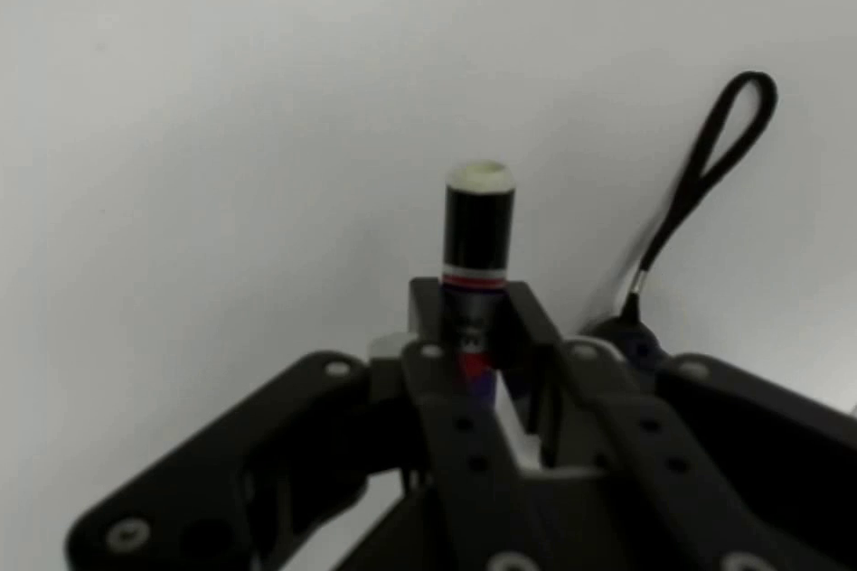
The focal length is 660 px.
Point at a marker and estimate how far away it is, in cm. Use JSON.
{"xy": [481, 183], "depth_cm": 15.2}
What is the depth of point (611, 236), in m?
0.258
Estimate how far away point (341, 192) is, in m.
0.241
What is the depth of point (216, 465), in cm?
9.5
